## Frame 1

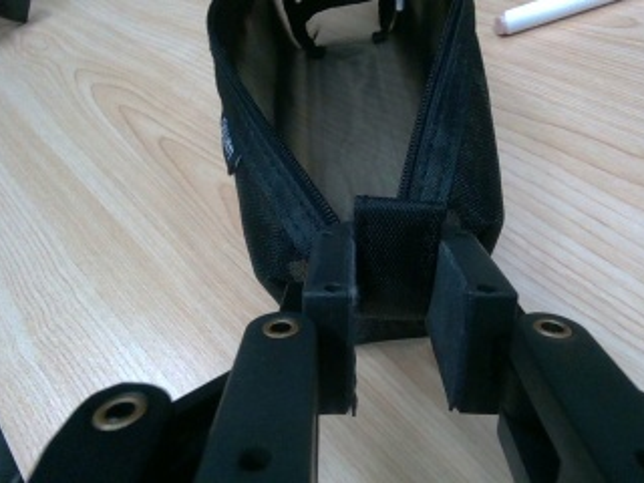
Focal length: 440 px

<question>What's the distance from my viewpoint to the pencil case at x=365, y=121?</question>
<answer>Roughly 22.3 cm.</answer>
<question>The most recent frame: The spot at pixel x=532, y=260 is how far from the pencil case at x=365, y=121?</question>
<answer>Roughly 10.8 cm.</answer>
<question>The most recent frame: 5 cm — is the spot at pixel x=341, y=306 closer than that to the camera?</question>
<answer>No.</answer>
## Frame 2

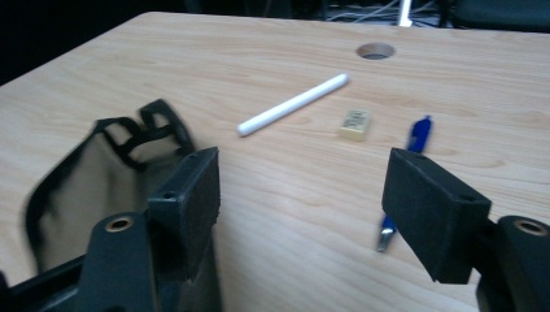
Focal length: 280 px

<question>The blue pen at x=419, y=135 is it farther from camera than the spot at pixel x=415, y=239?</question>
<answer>Yes.</answer>
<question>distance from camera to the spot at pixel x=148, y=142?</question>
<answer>Roughly 27.3 cm.</answer>
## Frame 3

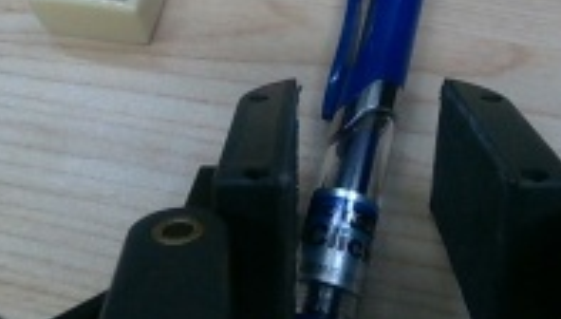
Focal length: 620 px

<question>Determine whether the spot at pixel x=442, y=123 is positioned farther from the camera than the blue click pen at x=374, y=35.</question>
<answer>No.</answer>
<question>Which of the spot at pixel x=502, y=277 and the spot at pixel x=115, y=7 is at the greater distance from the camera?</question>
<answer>The spot at pixel x=115, y=7.</answer>
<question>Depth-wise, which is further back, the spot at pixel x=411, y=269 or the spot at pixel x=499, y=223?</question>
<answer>The spot at pixel x=411, y=269.</answer>
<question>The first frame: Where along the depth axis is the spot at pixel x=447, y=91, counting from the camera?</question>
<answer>Roughly 11.2 cm.</answer>
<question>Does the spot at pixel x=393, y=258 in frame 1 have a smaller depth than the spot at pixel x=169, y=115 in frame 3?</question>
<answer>Yes.</answer>
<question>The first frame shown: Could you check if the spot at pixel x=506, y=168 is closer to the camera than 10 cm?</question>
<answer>No.</answer>
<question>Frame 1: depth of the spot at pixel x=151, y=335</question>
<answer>Roughly 17.8 cm.</answer>
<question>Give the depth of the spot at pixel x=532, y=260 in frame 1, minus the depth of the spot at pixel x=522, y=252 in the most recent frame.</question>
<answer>9.2 cm.</answer>
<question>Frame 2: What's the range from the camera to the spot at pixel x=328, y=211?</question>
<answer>Roughly 21.5 cm.</answer>
